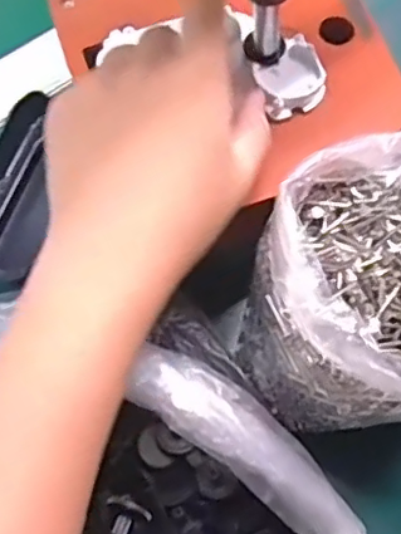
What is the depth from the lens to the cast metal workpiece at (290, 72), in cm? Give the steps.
Edges: (283, 38), (310, 110)
Physical size parallel to the image plane ≈ 3.7 cm
Apparent size = √((310 − 283)² + (110 − 38)²) = 77 px
Focal length ≈ 720 px
Distance from the camera = focal length × physical size ÷ apparent size = 720 × 3.7 ÷ 77 = 34.6 cm
